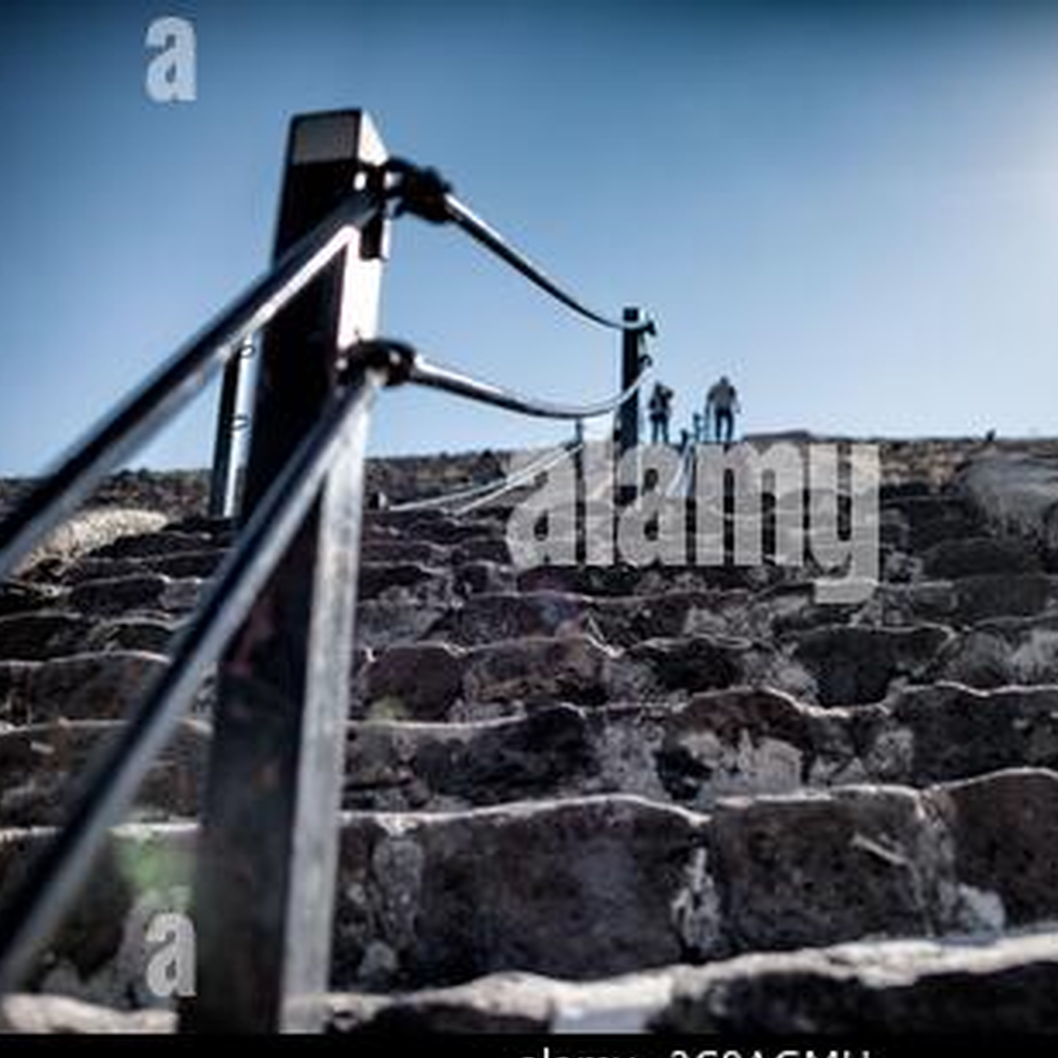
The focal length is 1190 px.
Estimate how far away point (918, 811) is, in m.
1.730
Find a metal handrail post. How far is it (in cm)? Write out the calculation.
Position in the image: (291, 642)
Opposite edges: (249, 1028), (339, 112)
Size in the image = sqrt((339 - 249)^2 + (1028 - 112)^2) = 920 px
Real size: about 95.0 cm
Distance from the camera = focal length * real size / size in the image = 1190 * 95.0 / 920 = 122.9 cm
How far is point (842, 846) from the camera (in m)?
1.692
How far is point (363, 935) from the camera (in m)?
1.657
